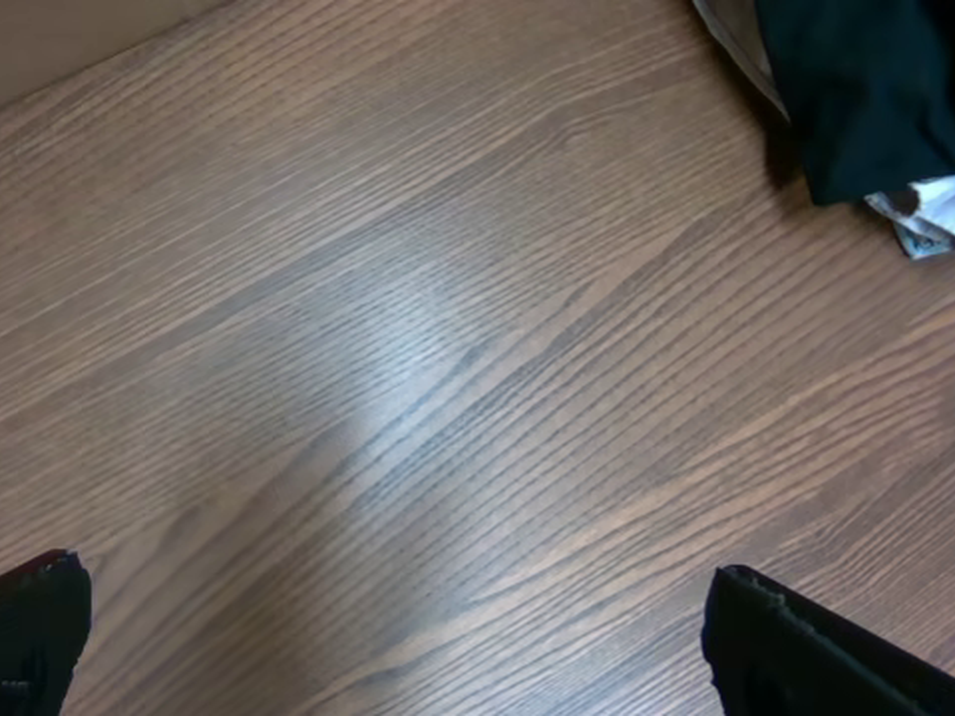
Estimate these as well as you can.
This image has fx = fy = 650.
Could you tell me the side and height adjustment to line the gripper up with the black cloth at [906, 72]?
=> right 26 centimeters; up 6 centimeters
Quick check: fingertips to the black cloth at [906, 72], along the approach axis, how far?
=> ~29 centimeters
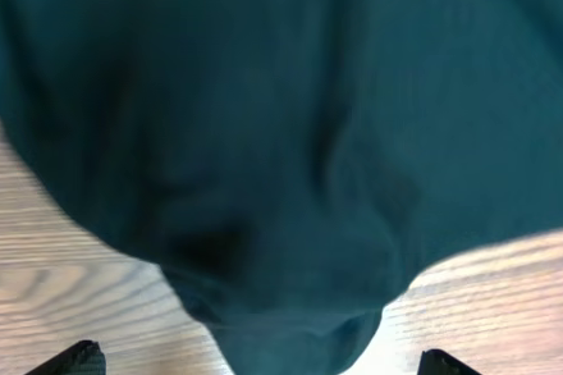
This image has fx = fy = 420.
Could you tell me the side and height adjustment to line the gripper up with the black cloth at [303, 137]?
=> right 2 centimeters; up 1 centimeter
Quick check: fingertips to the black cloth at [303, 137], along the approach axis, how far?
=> ~15 centimeters
